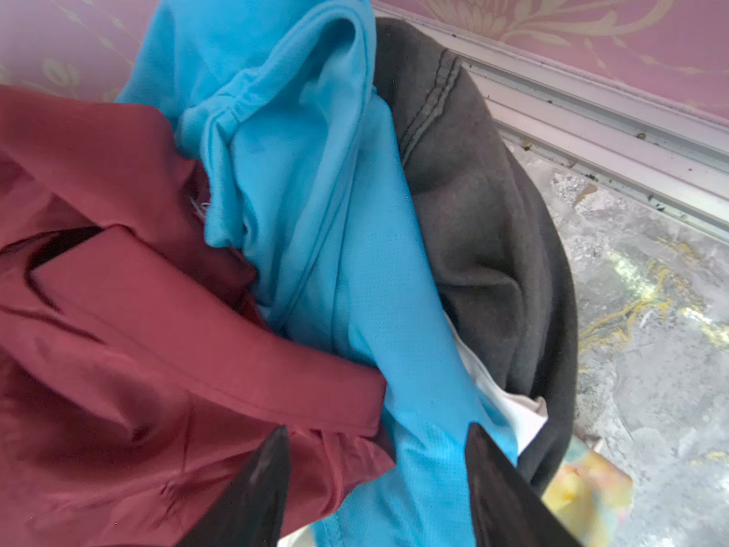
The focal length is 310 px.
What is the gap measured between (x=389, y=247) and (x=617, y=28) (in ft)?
0.548

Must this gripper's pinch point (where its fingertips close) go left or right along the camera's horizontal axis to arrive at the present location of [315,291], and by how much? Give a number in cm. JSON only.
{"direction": "left", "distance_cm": 2.5}

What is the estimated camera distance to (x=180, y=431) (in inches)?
5.86

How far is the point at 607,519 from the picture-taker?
5.48 inches

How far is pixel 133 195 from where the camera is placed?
0.124 metres

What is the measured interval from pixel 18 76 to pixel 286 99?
23.6cm

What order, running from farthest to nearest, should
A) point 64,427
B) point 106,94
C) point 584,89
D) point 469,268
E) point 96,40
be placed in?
point 106,94 > point 96,40 > point 584,89 > point 64,427 > point 469,268

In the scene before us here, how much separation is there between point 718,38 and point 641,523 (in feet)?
0.730

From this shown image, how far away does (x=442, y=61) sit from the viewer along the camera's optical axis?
0.441 feet

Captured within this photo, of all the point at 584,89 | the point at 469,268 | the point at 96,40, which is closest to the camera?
the point at 469,268

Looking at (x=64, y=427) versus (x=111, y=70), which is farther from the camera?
(x=111, y=70)

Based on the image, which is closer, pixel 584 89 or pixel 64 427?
pixel 64 427

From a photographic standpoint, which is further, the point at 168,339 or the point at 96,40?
the point at 96,40

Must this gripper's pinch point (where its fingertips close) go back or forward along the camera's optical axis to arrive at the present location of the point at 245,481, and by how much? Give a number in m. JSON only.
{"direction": "back", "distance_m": 0.023}

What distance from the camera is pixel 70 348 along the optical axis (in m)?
0.135

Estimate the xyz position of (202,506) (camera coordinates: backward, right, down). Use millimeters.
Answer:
(-154, -78, 106)

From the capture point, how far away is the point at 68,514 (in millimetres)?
144

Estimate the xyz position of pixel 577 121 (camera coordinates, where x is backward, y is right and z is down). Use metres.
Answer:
(-0.200, 0.145, -0.096)

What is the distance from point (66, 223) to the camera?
0.426 feet

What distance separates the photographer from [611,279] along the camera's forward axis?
15.9 cm

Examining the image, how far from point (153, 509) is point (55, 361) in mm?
84

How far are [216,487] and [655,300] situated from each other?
23.5cm

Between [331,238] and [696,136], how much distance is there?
0.730 feet

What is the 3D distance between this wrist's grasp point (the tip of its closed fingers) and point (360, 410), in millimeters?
54

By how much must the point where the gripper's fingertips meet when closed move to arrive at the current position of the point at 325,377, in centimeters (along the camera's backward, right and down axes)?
(-3.9, -1.9, -0.6)

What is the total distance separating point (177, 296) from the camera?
11.9 centimetres

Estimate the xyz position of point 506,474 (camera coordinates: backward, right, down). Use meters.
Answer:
(-0.072, 0.033, 0.044)
